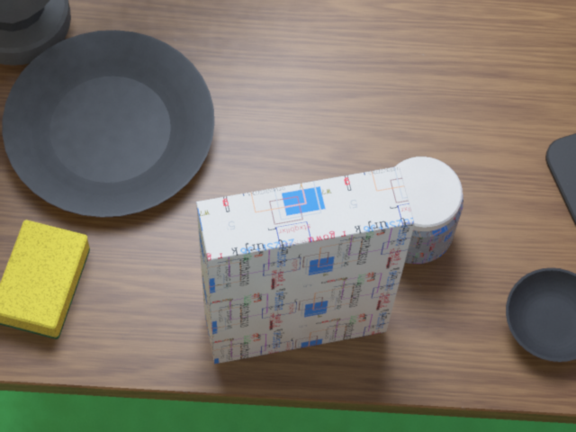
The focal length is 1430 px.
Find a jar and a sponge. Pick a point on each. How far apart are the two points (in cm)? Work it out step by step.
Jar: at (431, 207), depth ≈ 149.2 cm
Sponge: at (41, 278), depth ≈ 151.5 cm
Offset in the image plane ≈ 41.7 cm
Depth offset = 151.5 - 149.2 = 2.3 cm
Straight-line distance = sqrt(offset in the image plane^2 + depth offset^2) = sqrt(41.7^2 + 2.3^2) = 41.8 cm
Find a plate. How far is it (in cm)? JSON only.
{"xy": [108, 123], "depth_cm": 163.0}
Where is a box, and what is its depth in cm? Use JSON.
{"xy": [302, 263], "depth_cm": 131.2}
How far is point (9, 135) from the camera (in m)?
1.601
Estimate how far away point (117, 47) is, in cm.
165.8
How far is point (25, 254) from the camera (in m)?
1.526
